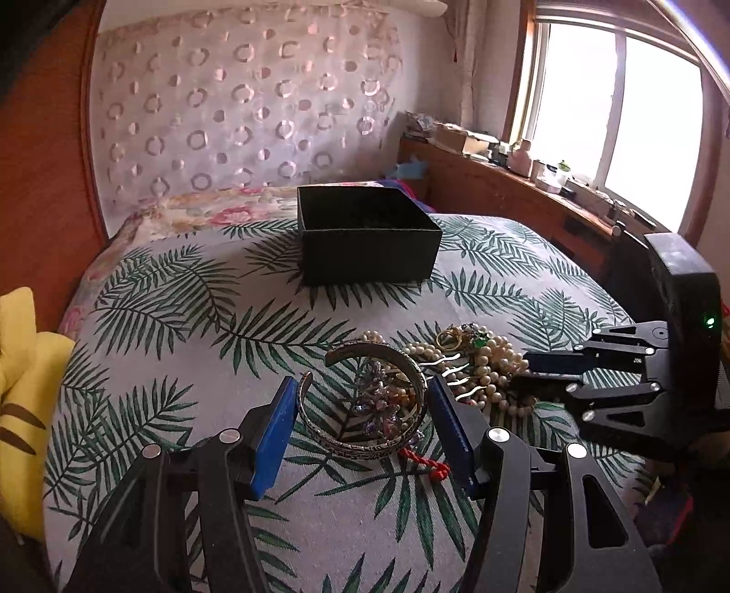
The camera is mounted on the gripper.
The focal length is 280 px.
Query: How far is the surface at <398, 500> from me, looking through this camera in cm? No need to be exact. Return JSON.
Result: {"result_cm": 12}
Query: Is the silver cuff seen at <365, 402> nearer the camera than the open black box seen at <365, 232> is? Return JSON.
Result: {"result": true}
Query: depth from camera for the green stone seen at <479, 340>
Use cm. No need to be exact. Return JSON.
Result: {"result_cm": 20}
